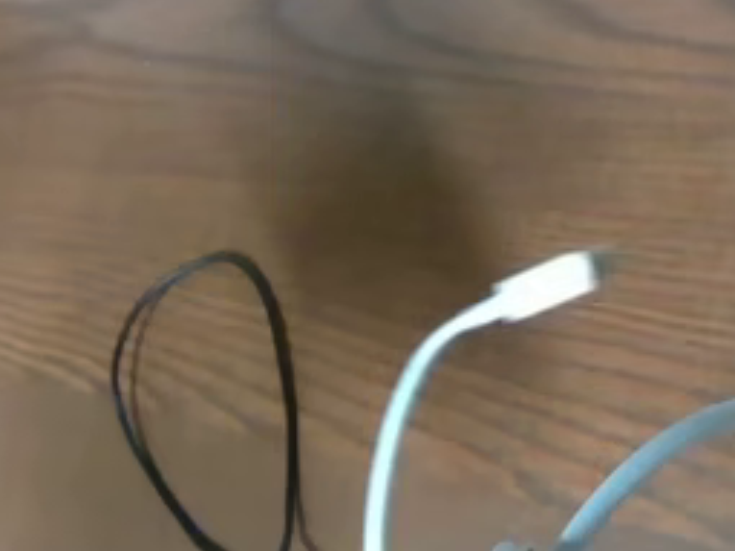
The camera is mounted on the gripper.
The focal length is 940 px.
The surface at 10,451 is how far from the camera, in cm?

~64.3 cm.

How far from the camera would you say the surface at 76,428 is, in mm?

~608 mm.

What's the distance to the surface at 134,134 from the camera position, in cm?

~64.9 cm.

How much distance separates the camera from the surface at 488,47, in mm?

~489 mm.

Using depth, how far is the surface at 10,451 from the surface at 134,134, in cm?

~22.4 cm.

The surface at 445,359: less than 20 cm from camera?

No.

